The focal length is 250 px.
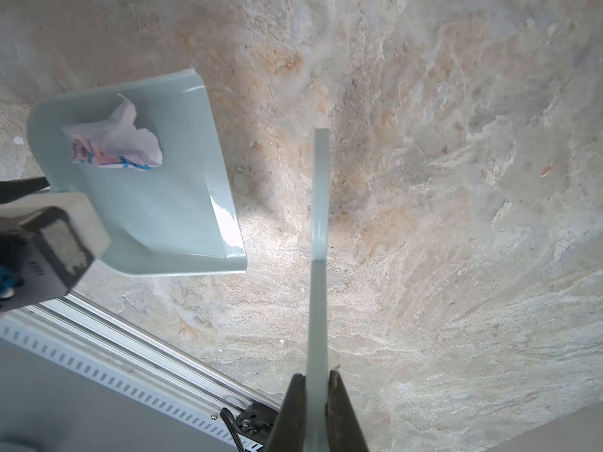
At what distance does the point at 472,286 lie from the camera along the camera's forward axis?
10.12 inches

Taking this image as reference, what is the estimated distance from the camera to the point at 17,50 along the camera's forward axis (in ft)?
0.662

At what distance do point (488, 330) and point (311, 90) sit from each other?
30.6 cm

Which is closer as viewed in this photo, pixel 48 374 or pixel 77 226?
pixel 77 226

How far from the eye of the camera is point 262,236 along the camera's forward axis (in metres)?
0.250

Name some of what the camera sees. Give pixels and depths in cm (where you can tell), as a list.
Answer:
- pale blue brush (319, 235)
- tiny white fleck (18, 139): 22.8 cm

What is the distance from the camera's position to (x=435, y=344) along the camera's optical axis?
0.293 metres

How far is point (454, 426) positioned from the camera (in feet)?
1.170

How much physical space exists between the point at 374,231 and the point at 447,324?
0.147m

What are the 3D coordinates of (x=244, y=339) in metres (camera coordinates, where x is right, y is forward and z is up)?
(-0.071, 0.309, -0.133)

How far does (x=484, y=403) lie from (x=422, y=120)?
371 millimetres

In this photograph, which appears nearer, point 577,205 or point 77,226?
point 77,226

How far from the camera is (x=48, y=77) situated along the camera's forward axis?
208 millimetres

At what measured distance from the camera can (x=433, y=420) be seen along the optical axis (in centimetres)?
35.3

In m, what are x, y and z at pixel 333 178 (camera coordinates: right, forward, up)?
(0.028, 0.223, 0.037)

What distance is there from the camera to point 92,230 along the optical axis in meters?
0.140

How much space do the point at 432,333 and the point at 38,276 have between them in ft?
1.102

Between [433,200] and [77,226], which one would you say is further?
[433,200]
